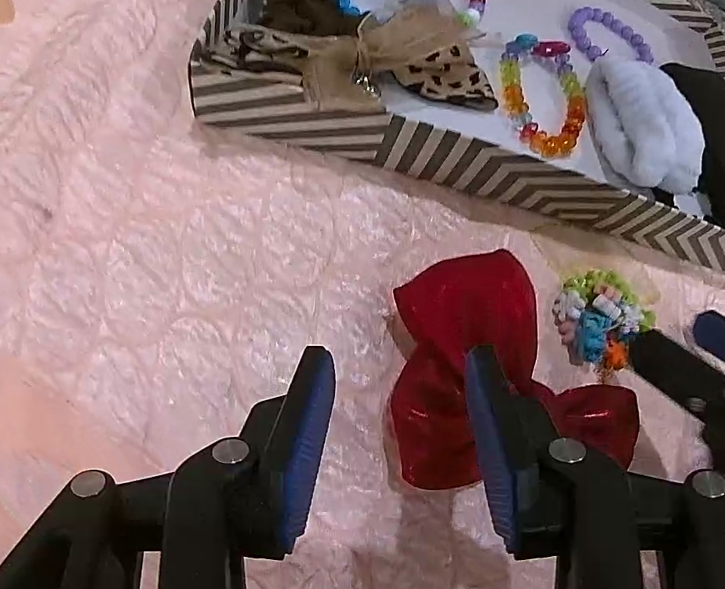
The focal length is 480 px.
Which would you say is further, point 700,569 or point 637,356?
point 637,356

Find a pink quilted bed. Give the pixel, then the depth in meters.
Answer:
(49,219), 0.149 meters

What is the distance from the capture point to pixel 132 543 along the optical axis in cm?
7.2

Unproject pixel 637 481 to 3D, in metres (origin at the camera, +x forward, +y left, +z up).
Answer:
(0.072, -0.048, -0.035)

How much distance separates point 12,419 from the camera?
12.7cm

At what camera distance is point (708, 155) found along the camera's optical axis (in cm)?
21.9

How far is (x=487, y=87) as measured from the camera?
219 mm

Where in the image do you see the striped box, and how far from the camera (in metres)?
(480, 172), 0.179 metres

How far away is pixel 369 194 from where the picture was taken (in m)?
0.185

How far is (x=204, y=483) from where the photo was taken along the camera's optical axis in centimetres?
7.4

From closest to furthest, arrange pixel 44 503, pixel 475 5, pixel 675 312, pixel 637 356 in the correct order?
pixel 44 503
pixel 637 356
pixel 675 312
pixel 475 5

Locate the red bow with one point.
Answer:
(464, 376)

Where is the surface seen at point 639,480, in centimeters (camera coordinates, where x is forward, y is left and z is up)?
(7.2, -4.8, -3.5)

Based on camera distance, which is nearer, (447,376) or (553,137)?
(447,376)

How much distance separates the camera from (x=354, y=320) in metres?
0.168

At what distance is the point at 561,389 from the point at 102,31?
0.258 meters

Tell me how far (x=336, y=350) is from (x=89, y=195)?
0.108 metres

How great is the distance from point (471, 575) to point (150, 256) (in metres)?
0.155

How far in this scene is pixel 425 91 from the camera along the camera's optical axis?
0.206 metres

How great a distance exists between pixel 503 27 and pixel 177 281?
22.5cm
